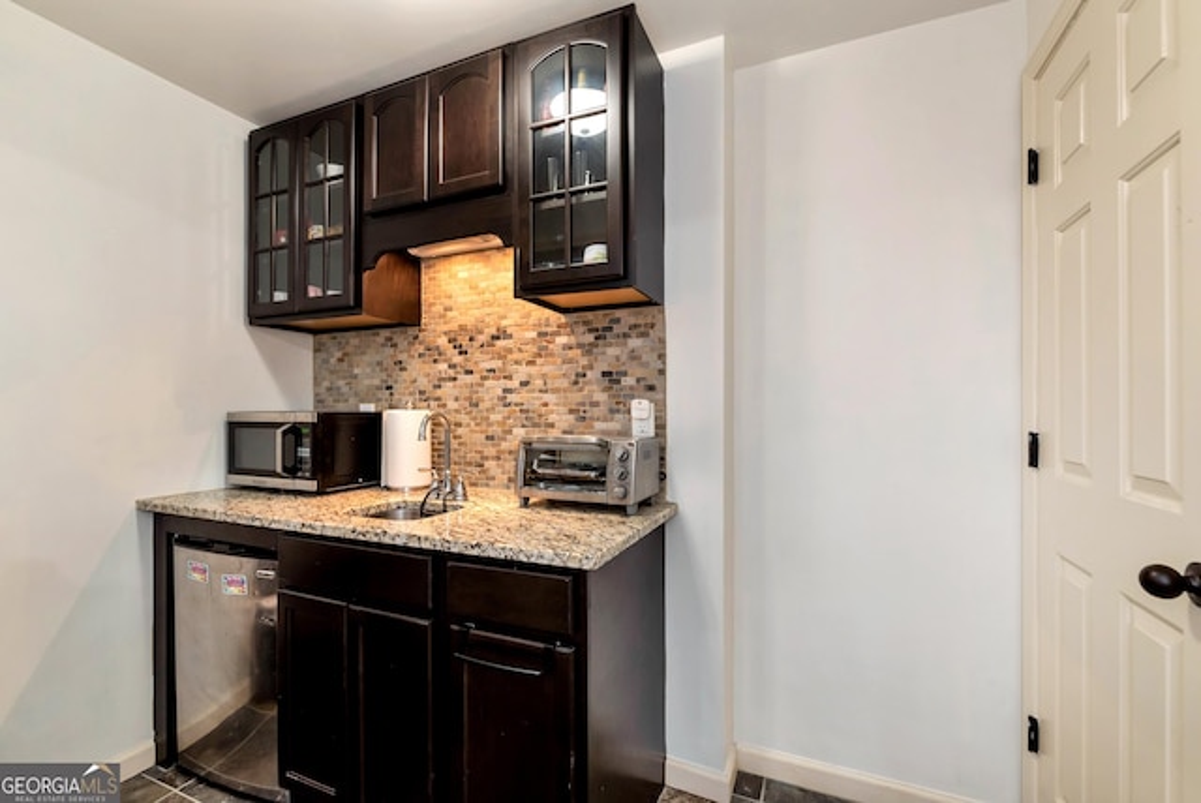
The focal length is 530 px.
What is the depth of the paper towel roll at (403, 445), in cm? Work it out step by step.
Edges: (406, 408), (406, 490)
True size ~ 34.2 cm
Size in the image = 490 - 408 = 82 px
Distance = focal length * true size / size in the image = 530 * 34.2 / 82 = 221.0 cm
